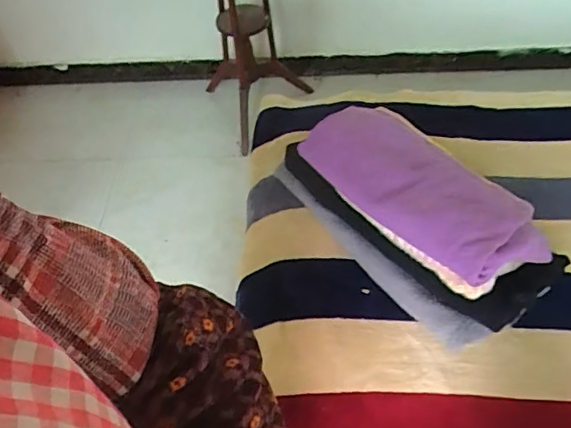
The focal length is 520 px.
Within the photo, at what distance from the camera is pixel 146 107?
68.57 inches

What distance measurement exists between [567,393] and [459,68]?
125.6 centimetres

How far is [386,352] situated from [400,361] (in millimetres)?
24

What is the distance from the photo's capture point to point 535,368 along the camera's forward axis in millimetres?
780

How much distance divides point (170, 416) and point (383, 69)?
166.3 centimetres

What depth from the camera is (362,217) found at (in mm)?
857

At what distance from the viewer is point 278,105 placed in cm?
111.5

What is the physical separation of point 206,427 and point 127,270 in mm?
94

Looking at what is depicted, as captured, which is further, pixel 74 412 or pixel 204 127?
pixel 204 127

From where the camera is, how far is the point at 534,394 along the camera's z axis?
0.765 m

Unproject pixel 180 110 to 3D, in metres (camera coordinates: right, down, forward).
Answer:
(-0.341, -0.334, 1.692)

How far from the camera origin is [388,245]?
0.843m

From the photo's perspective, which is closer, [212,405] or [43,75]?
[212,405]

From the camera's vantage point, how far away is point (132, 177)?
1.803m

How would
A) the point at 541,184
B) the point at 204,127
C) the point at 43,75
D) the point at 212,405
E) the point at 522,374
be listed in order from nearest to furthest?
the point at 212,405
the point at 522,374
the point at 541,184
the point at 204,127
the point at 43,75

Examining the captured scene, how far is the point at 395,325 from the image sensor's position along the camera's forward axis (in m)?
0.847

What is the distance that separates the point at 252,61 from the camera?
1588 mm

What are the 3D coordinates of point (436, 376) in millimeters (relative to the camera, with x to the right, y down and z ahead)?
(228, 245, 787)

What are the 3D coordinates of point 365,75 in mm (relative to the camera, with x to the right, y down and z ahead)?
(290, -500, 1892)

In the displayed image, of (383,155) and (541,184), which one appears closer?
(383,155)

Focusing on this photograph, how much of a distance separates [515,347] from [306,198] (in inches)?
16.53

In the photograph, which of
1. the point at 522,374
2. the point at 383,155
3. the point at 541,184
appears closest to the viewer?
the point at 522,374

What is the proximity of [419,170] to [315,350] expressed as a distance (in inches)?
12.97
